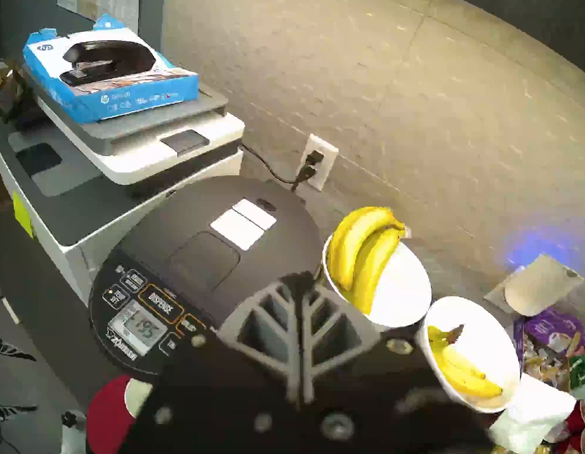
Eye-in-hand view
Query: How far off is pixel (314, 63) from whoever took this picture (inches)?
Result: It's 20.9 inches away.
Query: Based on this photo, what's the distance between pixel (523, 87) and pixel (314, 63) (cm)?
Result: Close to 37.0 centimetres.
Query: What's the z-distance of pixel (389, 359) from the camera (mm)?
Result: Approximately 72 millimetres.
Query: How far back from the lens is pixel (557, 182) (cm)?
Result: Maybe 41.2 centimetres.
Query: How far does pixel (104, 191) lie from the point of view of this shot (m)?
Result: Pixel (104, 191) sits about 0.446 metres away.
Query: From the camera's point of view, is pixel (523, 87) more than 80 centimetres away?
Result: No.
